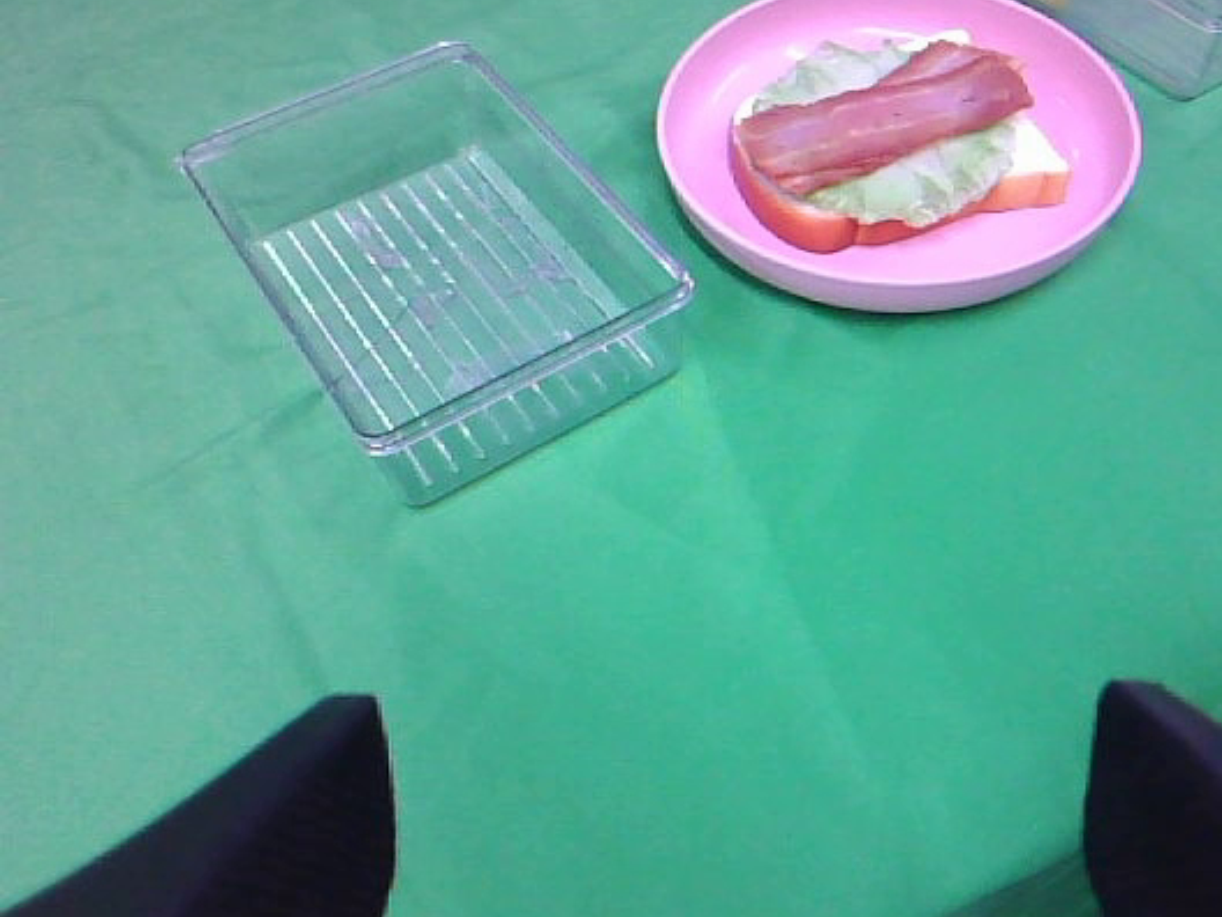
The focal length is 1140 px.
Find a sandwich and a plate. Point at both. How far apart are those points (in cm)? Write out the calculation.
Sandwich: at (875, 147), depth ~ 49.2 cm
Plate: at (980, 258), depth ~ 49.1 cm
Gap in the image plane ~ 6.5 cm
Depth gap = 49.2 - 49.1 = 0.1 cm
Distance = sqrt(gap in the image plane**2 + depth gap**2) = sqrt(6.5**2 + 0.1**2) = 6.5 cm
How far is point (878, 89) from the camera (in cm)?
51.5
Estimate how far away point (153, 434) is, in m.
0.447
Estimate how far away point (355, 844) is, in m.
0.109
